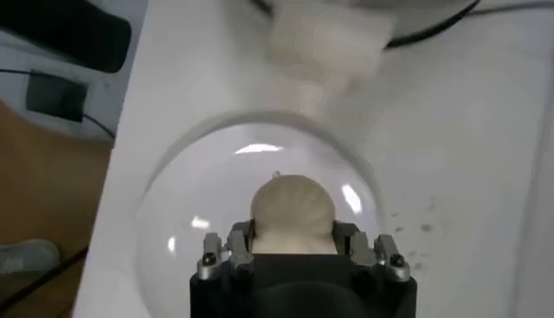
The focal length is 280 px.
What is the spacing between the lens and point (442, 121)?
0.407m

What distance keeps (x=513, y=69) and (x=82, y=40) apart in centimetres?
95.7

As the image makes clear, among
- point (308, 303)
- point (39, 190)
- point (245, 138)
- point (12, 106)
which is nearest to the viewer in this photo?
point (308, 303)

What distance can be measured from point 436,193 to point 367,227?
0.118 meters

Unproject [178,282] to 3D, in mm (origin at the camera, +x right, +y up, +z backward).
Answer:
(-133, -160, -370)

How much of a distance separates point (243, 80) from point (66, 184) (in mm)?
1040

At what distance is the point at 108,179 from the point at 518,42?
2.014ft

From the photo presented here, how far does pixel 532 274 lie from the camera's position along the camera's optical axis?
41.5 cm

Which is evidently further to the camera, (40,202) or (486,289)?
(40,202)

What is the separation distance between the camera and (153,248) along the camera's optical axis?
14.16 inches

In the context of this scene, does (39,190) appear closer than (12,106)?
No

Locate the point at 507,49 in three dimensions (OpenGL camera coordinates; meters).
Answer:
(0.338, 0.164, -0.417)

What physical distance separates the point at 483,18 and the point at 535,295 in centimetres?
41.4

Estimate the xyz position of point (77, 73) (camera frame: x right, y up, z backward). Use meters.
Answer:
(-0.602, 0.259, -0.834)

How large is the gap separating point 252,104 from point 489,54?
1.173 feet

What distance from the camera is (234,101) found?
0.382 m

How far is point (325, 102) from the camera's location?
1.288 ft

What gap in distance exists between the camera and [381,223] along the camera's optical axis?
15.68 inches

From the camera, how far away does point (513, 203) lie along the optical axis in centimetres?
41.6

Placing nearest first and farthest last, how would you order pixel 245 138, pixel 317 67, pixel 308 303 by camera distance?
pixel 308 303 → pixel 245 138 → pixel 317 67

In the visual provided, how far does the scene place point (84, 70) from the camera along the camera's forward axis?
2.740 ft

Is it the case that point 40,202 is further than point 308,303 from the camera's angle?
Yes

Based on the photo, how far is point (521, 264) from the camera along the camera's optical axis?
0.416 metres
